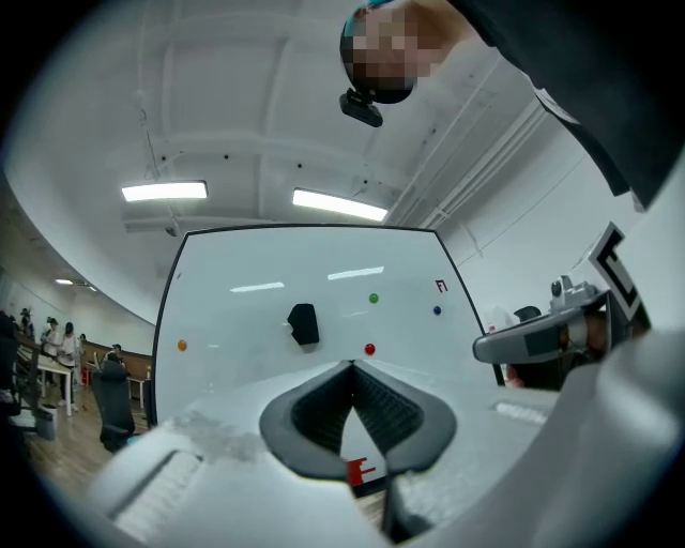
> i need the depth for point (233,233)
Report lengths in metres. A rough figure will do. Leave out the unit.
0.6
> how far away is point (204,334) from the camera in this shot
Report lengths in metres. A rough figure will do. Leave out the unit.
0.4
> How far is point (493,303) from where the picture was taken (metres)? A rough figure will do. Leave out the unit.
1.7
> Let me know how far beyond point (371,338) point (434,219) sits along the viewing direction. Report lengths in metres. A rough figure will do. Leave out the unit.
1.8
